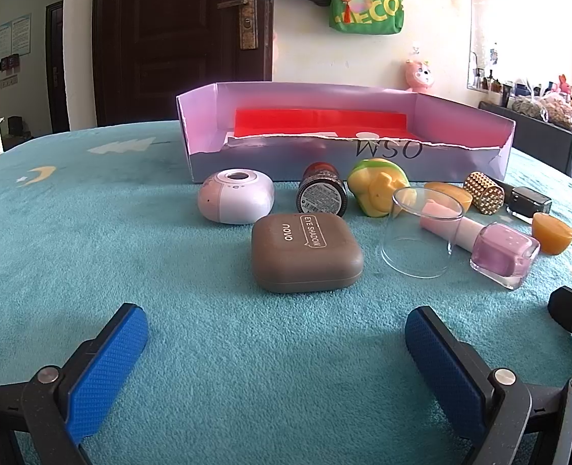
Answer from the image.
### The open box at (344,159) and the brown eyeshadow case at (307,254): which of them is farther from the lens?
The open box.

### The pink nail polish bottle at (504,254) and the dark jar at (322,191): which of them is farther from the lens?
The dark jar.

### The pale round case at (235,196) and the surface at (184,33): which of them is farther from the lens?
The surface at (184,33).

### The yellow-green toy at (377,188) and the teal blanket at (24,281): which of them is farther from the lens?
The yellow-green toy.

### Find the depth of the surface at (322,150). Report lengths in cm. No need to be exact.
Roughly 22 centimetres.

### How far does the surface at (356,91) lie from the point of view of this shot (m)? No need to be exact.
Roughly 0.41 metres.

